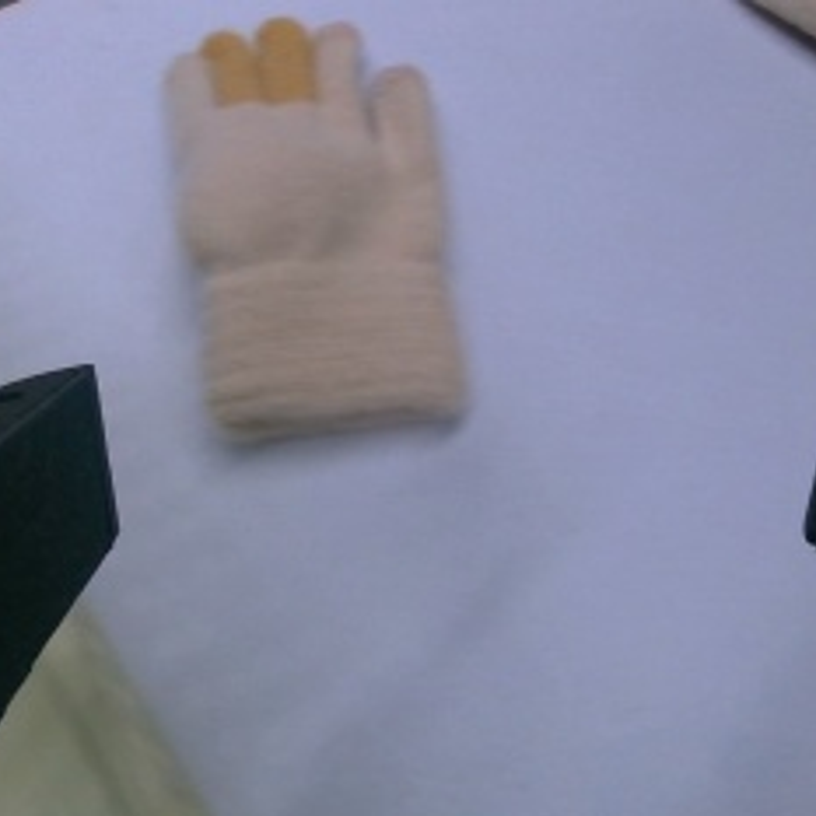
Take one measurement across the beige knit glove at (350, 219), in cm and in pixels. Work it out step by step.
Actual span: about 8.4 cm
Edges: (186, 239), (440, 209)
Apparent span = sqrt((440 - 186)^2 + (239 - 209)^2) = 256 px
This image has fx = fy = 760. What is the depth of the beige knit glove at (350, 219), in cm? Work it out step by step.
Depth = focal length * actual span / apparent span = 760 * 8.4 / 256 = 24.9 cm
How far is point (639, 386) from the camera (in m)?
0.233
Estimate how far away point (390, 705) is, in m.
0.184
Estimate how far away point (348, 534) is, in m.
0.207
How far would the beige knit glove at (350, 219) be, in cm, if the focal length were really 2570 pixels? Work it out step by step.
Depth = focal length * actual span / apparent span = 2570 * 8.4 / 256 = 84.3 cm
